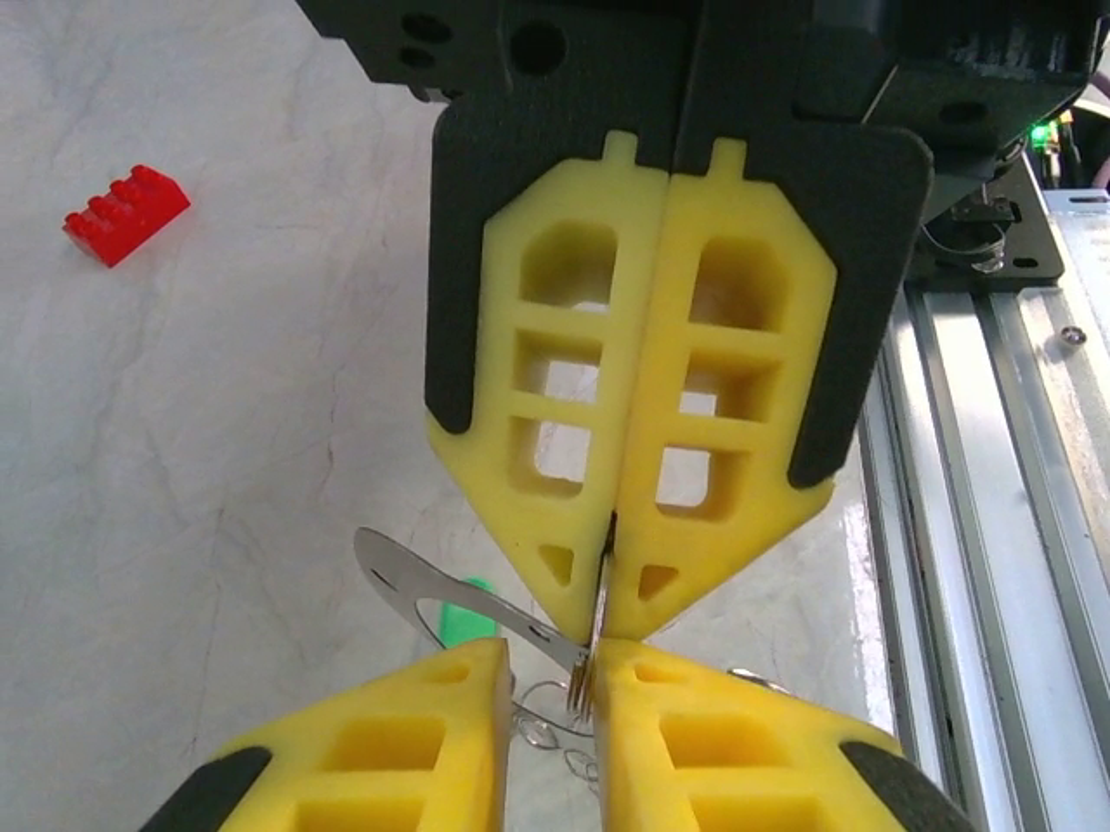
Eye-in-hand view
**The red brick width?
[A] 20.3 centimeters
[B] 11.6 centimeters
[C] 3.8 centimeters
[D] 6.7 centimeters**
[C]

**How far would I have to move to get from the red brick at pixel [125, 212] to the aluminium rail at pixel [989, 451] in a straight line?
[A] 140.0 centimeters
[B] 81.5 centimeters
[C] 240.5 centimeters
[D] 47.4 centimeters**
[D]

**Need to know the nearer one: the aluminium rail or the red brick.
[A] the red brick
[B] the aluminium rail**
[B]

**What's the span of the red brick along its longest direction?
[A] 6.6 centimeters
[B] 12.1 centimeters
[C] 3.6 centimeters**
[A]

